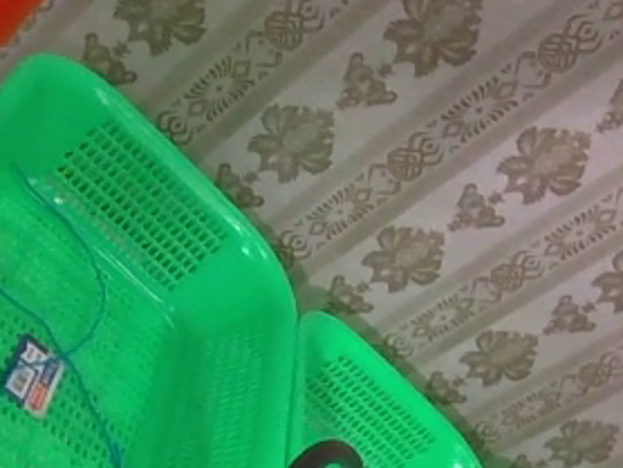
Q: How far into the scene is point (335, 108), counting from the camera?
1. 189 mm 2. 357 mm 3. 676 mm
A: 3.
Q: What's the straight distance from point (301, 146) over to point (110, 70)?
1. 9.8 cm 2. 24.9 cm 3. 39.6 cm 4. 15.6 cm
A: 4.
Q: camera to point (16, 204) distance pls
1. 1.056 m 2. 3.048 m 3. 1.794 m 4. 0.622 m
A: 4.
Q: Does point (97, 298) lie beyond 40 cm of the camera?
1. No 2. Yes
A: 2.
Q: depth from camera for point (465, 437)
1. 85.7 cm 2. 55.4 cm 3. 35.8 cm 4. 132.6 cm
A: 1.
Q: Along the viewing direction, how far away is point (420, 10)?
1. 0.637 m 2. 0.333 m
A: 1.
